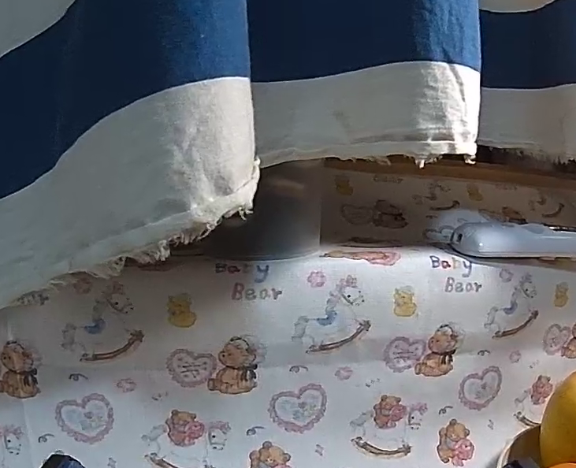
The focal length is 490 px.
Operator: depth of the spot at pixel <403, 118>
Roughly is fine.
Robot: 222 mm
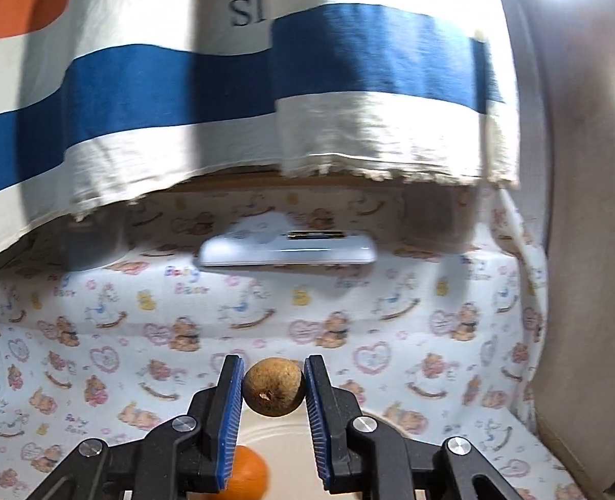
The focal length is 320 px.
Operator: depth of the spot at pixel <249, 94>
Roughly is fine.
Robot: 256 mm
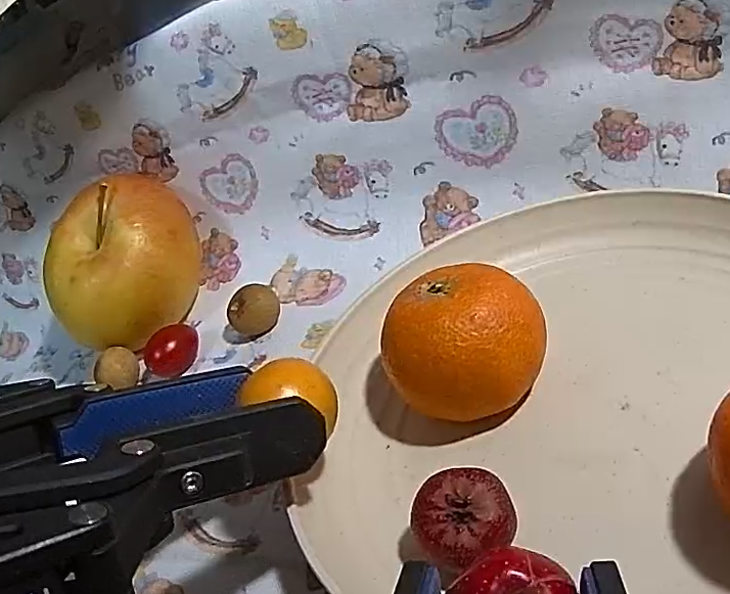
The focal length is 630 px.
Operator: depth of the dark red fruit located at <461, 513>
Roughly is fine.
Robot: 140 mm
